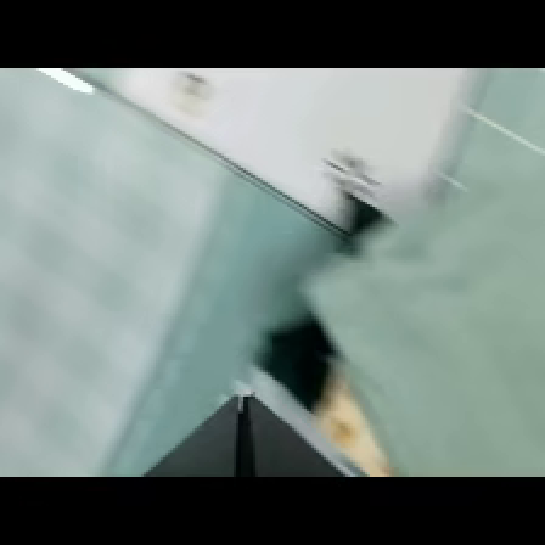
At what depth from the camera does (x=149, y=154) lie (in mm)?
557

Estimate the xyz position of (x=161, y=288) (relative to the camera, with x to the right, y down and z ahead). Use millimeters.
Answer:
(-74, -14, 550)

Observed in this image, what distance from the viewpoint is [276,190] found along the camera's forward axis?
0.518 meters

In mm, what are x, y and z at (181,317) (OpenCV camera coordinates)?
(-54, 14, 544)

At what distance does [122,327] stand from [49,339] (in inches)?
3.48

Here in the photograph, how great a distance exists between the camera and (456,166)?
46.5 cm

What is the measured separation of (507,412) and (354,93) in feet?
0.971

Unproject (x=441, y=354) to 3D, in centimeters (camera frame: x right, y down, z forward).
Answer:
(16.3, 4.1, 44.4)

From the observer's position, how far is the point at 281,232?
0.512 meters

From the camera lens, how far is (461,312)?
1.446ft

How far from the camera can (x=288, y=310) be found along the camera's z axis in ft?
1.663

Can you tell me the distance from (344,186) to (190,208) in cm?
14.8

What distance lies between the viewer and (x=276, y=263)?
51.3 cm

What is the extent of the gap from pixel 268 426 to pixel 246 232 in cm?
37.4

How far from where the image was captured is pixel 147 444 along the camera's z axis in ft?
1.832

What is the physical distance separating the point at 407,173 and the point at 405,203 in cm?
2.5

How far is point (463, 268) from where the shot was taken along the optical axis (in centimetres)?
44.6

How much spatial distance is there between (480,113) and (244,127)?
0.669ft
